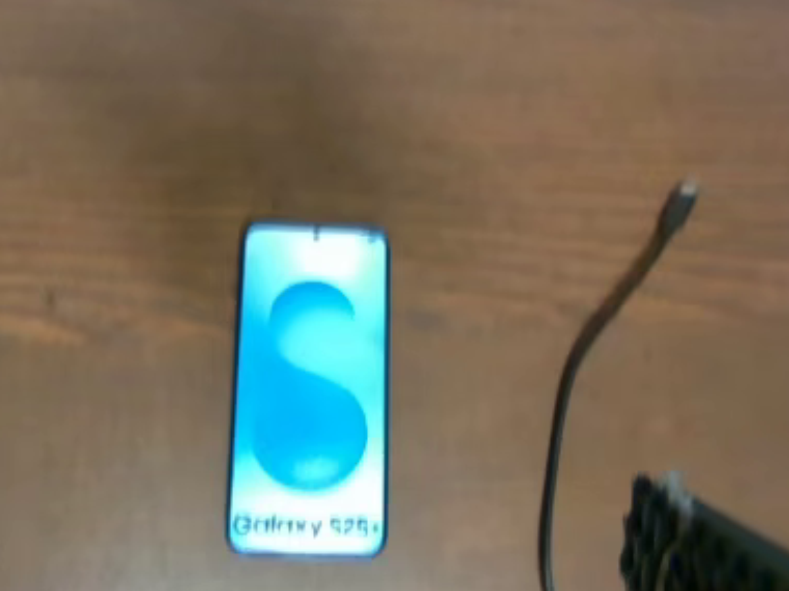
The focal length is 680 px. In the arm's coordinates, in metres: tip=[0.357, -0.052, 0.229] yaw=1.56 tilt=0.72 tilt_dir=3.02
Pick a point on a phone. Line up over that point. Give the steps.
Phone: at (308, 500)
Going straight down, the gripper lands at: (259, 475)
Offset right in the picture: about 0.023 m
Offset up in the picture: about -0.011 m
Picture right, in the arm's axes = (cos(yaw), sin(yaw)) = (cos(1.56), sin(1.56)) = (0.011, 1.000)
Picture up, in the arm's axes = (-sin(yaw), cos(yaw)) = (-1.000, 0.011)
Move = offset right * picture right + offset up * picture up = 0.023 * (0.011, 1.000) + (-0.011) * (-1.000, 0.011) = (0.011, 0.023) m
Target = tip + move = (0.357, -0.052) + (0.011, 0.023) = (0.368, -0.029) m
Length of the move = sqrt(0.011^2 + 0.023^2) = 0.025 m
Lined up before the move (within 0.02 m)? 0.025 >= 0.02, so no
